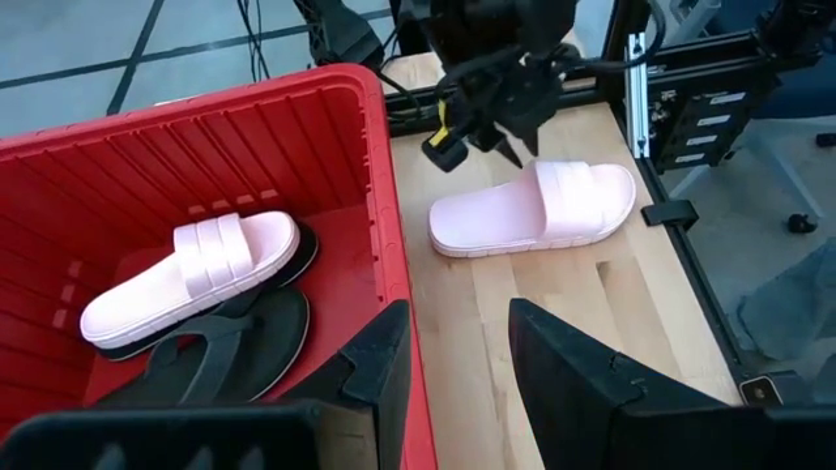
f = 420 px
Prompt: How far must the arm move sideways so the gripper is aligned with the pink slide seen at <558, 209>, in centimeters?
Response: 14 cm to the right, approximately.

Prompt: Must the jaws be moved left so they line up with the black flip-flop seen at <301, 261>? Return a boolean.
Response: true

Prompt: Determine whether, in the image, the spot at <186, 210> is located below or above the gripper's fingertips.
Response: In the image, the spot at <186, 210> is above the gripper's fingertips.

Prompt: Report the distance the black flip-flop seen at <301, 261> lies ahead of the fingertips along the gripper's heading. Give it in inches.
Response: That'd be 15 in.

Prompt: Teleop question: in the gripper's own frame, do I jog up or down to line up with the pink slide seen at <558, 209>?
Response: To aim directly at the pink slide seen at <558, 209>, the end effector must shift, in its own frame, down.

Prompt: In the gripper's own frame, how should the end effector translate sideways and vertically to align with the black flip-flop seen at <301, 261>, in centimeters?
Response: Move the gripper 16 cm to the left and 14 cm down.

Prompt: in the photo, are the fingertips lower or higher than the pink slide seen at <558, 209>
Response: In the photo, the fingertips appear lower than the pink slide seen at <558, 209>.

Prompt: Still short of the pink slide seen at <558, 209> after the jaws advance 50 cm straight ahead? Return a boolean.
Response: false

